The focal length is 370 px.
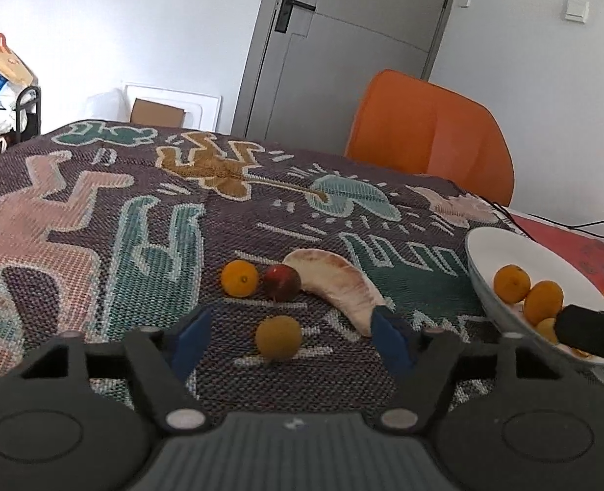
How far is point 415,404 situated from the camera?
0.066 meters

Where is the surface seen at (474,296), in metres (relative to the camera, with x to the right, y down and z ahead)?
(0.158, 0.048, 0.307)

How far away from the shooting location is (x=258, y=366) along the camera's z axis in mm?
194

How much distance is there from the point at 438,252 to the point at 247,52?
4.755 feet

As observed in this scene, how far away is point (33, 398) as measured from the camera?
0.181ft

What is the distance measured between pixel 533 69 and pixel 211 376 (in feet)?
4.463

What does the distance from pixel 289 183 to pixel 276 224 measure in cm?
9.9

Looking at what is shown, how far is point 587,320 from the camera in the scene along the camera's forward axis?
13.3 cm

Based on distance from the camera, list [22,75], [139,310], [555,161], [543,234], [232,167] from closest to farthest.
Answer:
[139,310] < [232,167] < [543,234] < [555,161] < [22,75]

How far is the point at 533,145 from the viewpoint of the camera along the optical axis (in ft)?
3.316

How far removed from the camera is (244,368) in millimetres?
190

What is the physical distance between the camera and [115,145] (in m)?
0.370

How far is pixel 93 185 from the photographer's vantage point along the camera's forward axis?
0.298m

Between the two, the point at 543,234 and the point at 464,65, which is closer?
the point at 543,234

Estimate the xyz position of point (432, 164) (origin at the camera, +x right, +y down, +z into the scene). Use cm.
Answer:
(32.1, -19.7, 84.2)

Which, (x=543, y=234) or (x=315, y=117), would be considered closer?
(x=543, y=234)

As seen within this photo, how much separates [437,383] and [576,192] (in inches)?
43.68
